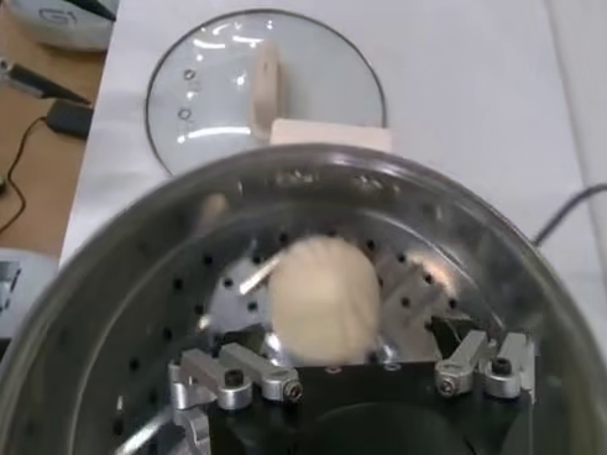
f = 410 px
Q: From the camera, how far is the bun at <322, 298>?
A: approximately 22.4 centimetres
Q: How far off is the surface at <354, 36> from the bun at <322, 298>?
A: approximately 40.6 centimetres
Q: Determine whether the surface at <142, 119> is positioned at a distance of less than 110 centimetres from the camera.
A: yes
